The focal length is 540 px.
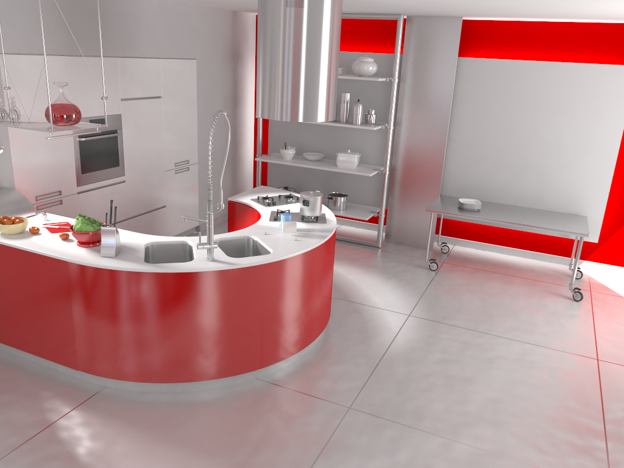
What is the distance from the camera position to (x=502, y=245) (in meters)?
6.46

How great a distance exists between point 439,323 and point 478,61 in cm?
291

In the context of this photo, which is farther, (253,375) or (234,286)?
(253,375)

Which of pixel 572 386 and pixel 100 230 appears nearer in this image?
pixel 100 230

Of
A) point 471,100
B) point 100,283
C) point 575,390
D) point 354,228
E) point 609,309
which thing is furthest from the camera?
point 354,228

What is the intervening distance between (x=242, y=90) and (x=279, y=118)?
3.12 meters

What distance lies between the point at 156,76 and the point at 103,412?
3.48 meters

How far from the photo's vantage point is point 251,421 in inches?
129

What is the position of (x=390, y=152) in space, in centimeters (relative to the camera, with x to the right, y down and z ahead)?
(88, -92, 608)

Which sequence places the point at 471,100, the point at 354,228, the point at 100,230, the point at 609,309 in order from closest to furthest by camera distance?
the point at 100,230 → the point at 609,309 → the point at 471,100 → the point at 354,228

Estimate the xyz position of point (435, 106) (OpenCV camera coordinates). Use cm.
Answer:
(137, -142, 599)

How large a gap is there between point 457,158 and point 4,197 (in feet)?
14.7

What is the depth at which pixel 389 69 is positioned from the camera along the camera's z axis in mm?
6159

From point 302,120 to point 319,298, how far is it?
1.35m

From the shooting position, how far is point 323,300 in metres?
4.11

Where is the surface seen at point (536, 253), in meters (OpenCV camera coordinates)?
(2.62, 0.22, 6.30)

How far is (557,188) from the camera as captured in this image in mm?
5764

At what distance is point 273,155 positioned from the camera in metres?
6.76

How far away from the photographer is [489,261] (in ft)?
20.4

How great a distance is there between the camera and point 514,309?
4.99 m

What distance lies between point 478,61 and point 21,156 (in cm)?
449

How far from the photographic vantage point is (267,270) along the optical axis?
3.46 m

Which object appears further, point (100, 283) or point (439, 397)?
point (439, 397)
